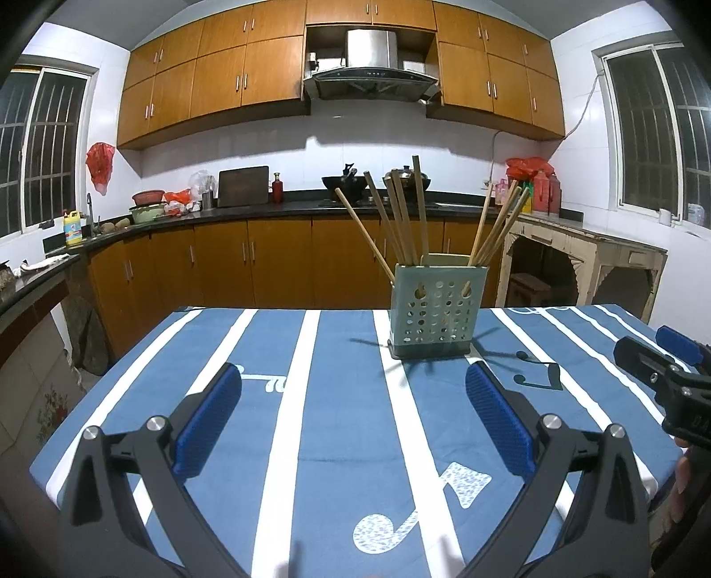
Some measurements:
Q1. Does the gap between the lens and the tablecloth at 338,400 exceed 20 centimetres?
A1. yes

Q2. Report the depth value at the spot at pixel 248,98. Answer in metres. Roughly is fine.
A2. Looks like 1.35 metres.

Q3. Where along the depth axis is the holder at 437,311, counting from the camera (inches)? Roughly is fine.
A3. Roughly 14 inches from the viewpoint.

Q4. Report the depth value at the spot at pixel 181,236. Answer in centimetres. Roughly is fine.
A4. Maybe 145 centimetres.

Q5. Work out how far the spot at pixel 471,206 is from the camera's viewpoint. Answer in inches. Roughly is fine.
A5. I'd estimate 76 inches.

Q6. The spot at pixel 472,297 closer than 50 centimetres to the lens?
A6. yes

